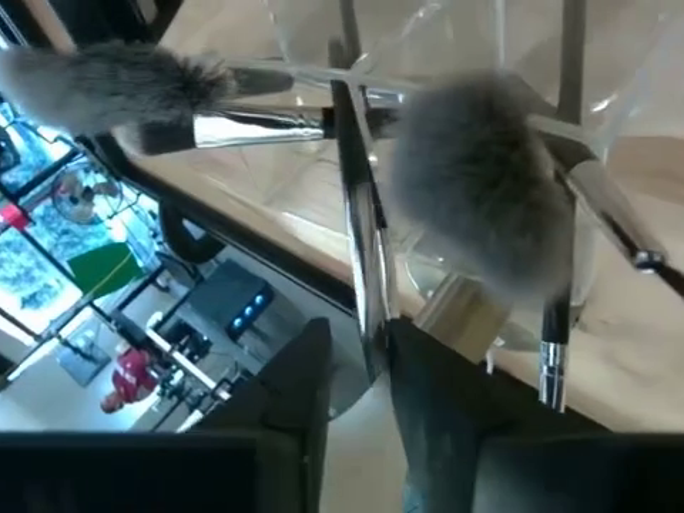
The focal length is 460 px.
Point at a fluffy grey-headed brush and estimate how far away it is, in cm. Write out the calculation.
Position in the image: (99, 87)
Edges: (139, 44), (143, 121)
Size in the image = √((143 − 139)² + (121 − 44)²) = 77 px
Physical size ≈ 2.2 cm
Depth = focal length × physical size / size in the image = 460 × 2.2 / 77 = 13.1 cm
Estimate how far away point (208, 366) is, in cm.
369.9
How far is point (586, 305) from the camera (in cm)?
23.1
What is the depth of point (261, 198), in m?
0.392
